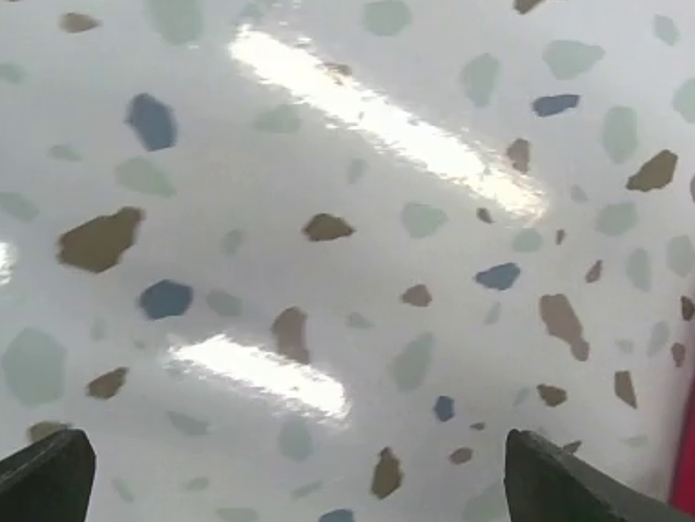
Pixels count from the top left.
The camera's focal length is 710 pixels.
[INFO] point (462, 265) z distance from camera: 0.236 m
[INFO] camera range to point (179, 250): 0.211 m
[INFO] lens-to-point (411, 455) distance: 0.245 m
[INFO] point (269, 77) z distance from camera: 0.208 m
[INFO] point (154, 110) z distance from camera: 0.202 m
